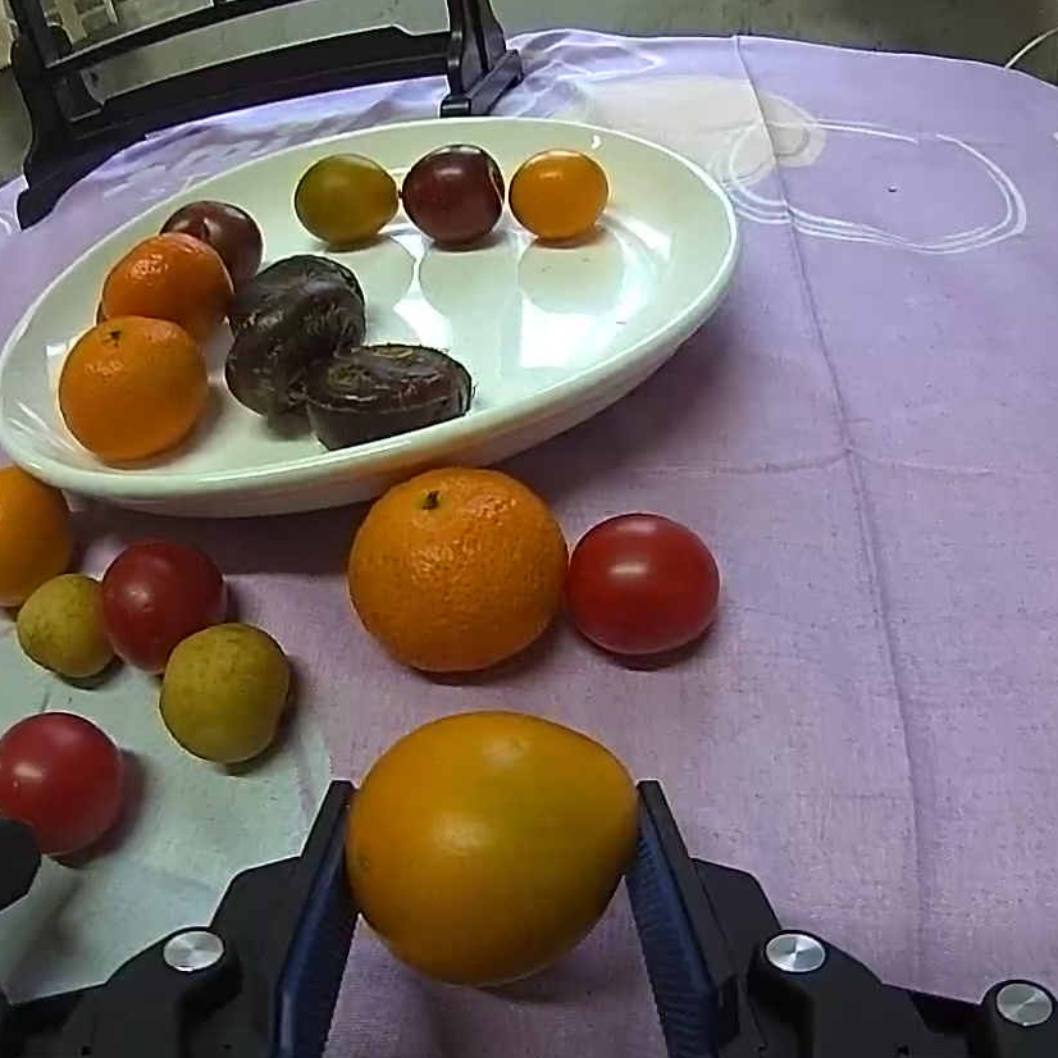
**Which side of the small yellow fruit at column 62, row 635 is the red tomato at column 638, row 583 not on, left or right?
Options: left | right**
left

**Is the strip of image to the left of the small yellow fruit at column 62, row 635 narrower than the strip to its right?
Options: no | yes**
yes

